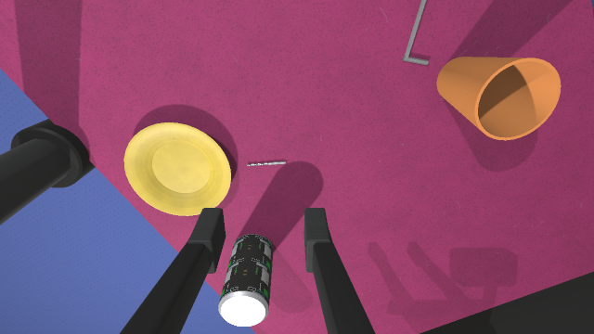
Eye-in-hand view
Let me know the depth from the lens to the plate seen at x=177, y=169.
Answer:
17.3 inches.
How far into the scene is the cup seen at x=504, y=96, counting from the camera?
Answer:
13.8 inches.
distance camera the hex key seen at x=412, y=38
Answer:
14.4 inches.
